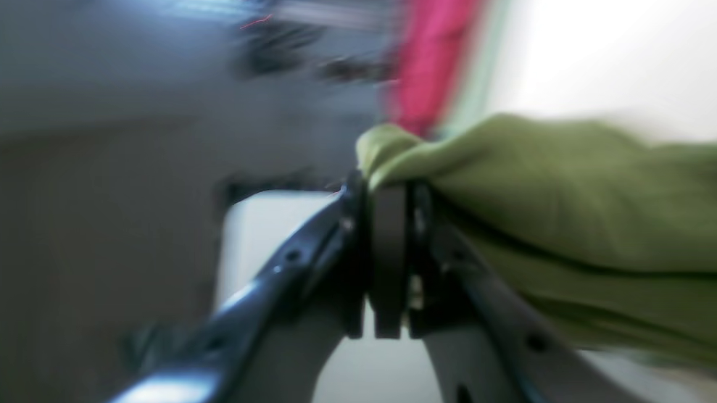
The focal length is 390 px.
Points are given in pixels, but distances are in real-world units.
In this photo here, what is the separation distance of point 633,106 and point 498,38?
32.9 centimetres

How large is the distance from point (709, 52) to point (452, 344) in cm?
44.3

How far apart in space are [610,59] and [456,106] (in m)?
0.418

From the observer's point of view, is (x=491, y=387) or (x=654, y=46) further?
(x=654, y=46)

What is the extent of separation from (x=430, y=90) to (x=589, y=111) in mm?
543

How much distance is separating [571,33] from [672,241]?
50.3 centimetres

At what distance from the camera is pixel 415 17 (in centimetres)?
107.4

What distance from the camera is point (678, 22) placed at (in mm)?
379

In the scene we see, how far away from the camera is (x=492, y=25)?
715mm

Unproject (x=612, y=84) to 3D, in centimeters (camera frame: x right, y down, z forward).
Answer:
(30.5, -14.1, 45.8)

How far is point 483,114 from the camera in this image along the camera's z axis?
29.82 inches

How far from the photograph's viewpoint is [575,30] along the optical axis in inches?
20.32

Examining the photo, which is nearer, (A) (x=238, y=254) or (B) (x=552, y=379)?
(B) (x=552, y=379)

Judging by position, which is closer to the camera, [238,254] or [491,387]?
[491,387]

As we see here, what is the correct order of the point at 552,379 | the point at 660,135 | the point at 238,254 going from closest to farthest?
the point at 552,379
the point at 660,135
the point at 238,254

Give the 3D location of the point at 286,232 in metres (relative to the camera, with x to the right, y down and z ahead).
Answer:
(-0.138, 0.060, 0.768)

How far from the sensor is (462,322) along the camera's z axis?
0.245 ft

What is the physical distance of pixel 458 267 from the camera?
0.080 metres

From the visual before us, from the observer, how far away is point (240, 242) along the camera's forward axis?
0.716m

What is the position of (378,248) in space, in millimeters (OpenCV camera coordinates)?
(5, 12, 97)

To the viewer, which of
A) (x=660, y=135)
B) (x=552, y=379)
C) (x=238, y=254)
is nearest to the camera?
(x=552, y=379)

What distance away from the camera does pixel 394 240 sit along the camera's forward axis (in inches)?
3.79

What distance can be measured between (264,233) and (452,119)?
1.567 feet
